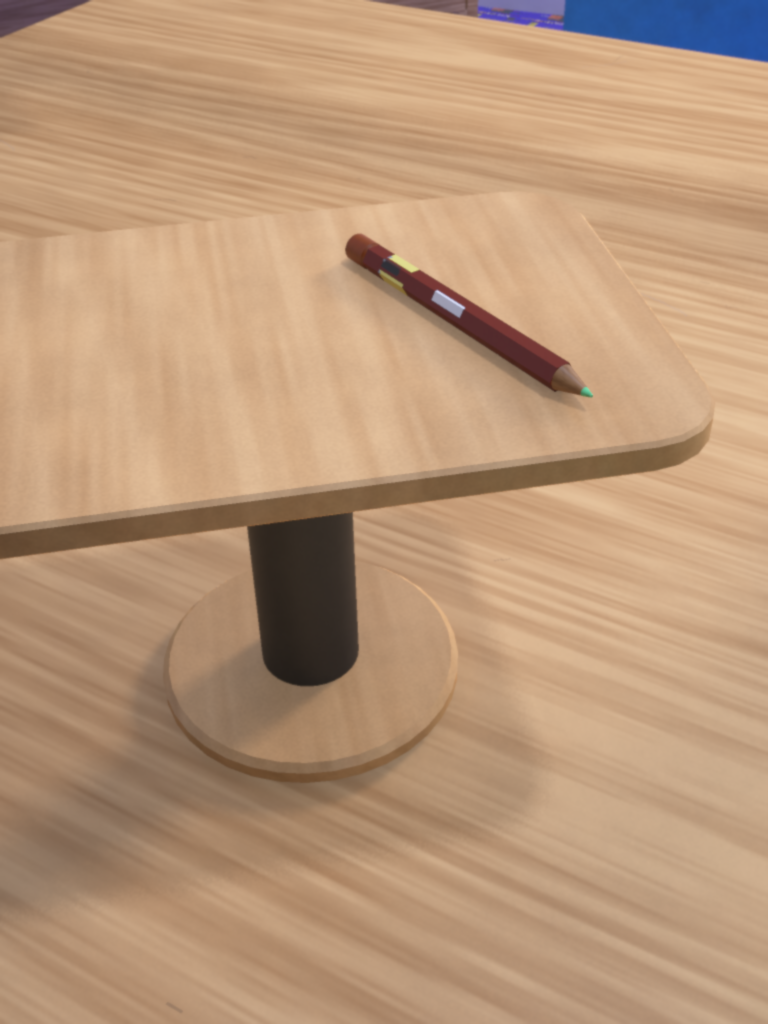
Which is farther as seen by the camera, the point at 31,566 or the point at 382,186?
the point at 382,186

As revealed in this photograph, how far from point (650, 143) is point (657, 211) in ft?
0.282

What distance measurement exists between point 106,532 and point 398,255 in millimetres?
120

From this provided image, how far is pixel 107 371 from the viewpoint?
0.871ft

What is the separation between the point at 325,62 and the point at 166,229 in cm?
49.4

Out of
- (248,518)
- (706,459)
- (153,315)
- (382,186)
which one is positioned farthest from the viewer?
(382,186)

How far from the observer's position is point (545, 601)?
37.4 cm

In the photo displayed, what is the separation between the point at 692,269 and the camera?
1.775 feet

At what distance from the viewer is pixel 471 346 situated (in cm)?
27.1

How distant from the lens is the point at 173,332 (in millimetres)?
278

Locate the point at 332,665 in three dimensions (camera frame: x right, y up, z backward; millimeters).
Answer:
(-15, -43, -334)

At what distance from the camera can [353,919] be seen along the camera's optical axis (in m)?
0.289

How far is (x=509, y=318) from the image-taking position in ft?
0.920

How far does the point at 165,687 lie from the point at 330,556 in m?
0.070

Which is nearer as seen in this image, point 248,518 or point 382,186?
point 248,518

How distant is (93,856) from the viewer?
304mm

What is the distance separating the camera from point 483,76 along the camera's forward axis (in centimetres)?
73.9

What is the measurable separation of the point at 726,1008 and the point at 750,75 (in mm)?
620

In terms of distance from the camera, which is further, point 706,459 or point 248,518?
point 706,459

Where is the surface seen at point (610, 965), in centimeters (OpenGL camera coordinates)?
(5.3, -10.7, -27.8)

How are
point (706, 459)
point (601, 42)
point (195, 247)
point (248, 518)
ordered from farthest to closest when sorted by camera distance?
point (601, 42) > point (706, 459) > point (195, 247) > point (248, 518)

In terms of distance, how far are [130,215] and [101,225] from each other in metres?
0.017

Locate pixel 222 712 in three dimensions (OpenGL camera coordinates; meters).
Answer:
(-0.045, -0.056, -0.330)
